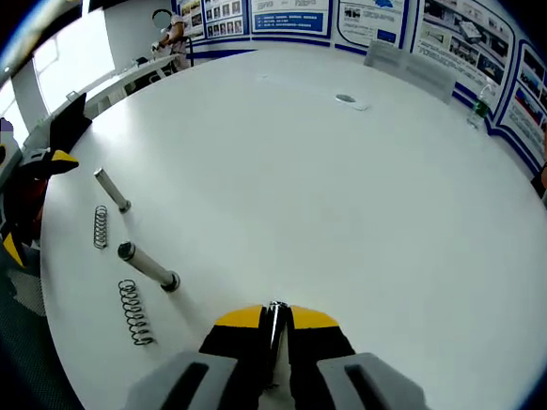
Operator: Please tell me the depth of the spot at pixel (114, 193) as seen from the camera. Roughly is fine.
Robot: 0.15 m.
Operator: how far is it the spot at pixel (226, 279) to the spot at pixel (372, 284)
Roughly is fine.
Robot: 0.11 m.
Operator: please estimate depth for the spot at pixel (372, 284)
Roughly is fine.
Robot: 0.13 m.
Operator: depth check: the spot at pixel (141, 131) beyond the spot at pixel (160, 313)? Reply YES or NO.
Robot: YES.
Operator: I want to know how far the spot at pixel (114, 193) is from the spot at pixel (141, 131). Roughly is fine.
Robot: 0.19 m.
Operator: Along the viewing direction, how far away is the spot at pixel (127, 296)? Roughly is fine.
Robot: 0.12 m.
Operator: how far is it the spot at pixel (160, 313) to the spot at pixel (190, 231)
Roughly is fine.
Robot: 0.07 m.
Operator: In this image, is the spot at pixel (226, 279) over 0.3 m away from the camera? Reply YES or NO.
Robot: NO.
